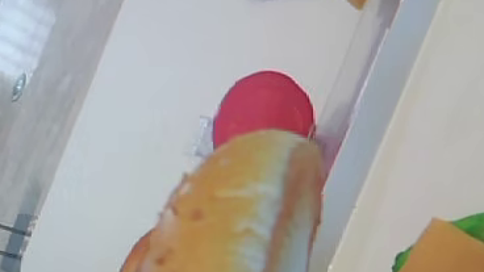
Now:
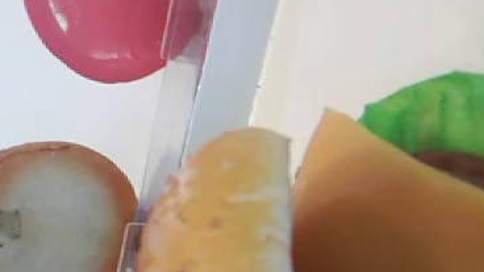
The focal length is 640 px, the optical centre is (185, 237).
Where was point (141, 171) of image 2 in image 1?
hidden
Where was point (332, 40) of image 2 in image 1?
[414, 185]
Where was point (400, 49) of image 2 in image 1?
[461, 196]
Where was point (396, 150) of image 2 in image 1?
[478, 242]
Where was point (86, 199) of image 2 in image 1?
hidden
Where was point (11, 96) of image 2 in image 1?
[108, 193]
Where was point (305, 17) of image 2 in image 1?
[395, 170]
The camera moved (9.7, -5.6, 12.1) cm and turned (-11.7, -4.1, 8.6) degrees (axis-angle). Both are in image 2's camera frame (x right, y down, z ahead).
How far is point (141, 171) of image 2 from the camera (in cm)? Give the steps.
Same point in image 1: hidden, so can't triangulate
Depth: about 36.1 cm
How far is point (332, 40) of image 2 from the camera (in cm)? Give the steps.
Same point in image 1: (414, 185)
Lens distortion: small
With the camera's turn undone = (414, 185) rotated by (11.7, 4.1, -8.6) degrees = (457, 6)
Disparity in x = 457 - 332 = 125 px
Pixels from centre = 457 - 185 = 272 px
Depth = (focal length * move right - pixels from centre * move ahead) / disparity = (640 * 9.7 - 272 * 12.1) / 125 = (6208 - 3291.2) / 125 = 2916.8 / 125 = 23.3 cm
